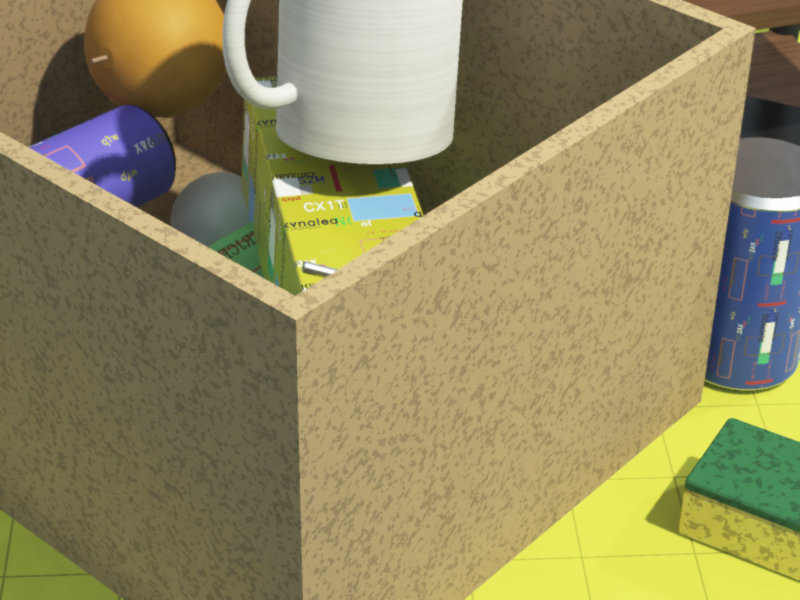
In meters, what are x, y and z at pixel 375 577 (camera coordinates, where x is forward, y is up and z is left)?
(0.769, -0.117, 0.010)

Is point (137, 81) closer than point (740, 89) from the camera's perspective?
No

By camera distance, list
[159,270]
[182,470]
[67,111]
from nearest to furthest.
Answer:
[159,270]
[182,470]
[67,111]

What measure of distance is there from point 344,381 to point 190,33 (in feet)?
1.139

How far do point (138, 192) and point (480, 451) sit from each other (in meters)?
0.279

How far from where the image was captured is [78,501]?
0.826m

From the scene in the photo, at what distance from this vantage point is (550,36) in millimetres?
903

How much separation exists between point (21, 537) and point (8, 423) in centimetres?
6.5

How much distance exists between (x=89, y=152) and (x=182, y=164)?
7.33 inches

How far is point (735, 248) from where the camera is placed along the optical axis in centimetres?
91.3

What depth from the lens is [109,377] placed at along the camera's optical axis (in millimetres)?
756

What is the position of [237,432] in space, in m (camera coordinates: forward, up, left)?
(0.708, -0.051, 0.063)

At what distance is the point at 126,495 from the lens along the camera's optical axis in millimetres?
792

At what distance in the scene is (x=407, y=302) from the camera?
27.53 inches

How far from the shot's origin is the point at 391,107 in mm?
841

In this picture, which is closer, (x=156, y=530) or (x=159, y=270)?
(x=159, y=270)

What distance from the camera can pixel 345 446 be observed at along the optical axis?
70.8 centimetres
